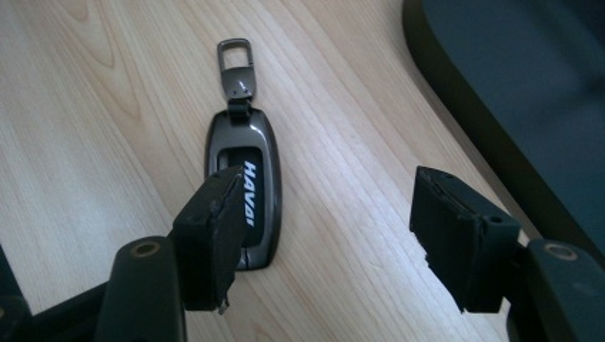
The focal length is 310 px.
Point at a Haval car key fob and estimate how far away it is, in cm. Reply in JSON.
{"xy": [240, 144], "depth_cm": 16.6}
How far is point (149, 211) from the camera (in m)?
0.178
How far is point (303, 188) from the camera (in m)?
0.182
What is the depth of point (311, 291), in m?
0.172
